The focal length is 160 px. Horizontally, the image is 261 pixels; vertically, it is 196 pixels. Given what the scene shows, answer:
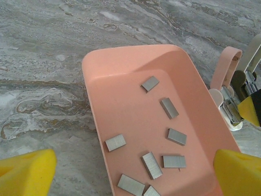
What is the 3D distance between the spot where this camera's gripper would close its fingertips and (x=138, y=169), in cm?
8.4

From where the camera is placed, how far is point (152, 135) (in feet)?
0.614

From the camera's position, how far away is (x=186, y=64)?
0.665 feet

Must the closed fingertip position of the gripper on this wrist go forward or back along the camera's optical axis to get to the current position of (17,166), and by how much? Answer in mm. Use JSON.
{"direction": "back", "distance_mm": 24}

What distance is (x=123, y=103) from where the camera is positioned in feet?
0.640

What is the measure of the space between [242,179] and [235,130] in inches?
6.91

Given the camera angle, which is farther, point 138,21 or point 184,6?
point 184,6

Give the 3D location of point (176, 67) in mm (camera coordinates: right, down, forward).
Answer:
(60, -42, 218)

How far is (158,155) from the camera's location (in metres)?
0.178

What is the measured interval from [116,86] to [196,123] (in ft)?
0.364

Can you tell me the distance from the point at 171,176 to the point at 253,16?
447mm

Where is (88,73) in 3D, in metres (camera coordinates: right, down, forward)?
(-0.049, -0.028, 0.182)

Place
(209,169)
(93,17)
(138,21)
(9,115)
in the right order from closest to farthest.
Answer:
(9,115) < (209,169) < (93,17) < (138,21)

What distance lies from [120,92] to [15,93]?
0.378ft

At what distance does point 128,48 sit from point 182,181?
15.7 cm

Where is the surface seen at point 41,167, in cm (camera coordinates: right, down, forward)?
(-4.6, 3.5, 8.0)

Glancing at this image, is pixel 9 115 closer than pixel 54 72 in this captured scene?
Yes

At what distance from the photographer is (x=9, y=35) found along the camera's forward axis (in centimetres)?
19.7

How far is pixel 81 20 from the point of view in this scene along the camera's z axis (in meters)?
0.239

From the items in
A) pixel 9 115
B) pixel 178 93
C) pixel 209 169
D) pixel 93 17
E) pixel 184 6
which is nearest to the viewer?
pixel 9 115

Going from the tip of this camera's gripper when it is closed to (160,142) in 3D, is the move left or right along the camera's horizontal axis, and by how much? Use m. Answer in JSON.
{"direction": "right", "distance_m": 0.031}

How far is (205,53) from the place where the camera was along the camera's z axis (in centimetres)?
28.1

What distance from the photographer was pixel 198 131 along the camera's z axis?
19.9cm

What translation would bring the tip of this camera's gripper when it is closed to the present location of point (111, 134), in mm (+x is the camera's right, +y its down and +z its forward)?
(-25, 5, 82)

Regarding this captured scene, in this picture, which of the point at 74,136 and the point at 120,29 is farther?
the point at 120,29

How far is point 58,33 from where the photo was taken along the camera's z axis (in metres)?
0.218

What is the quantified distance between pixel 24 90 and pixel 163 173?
17.6cm
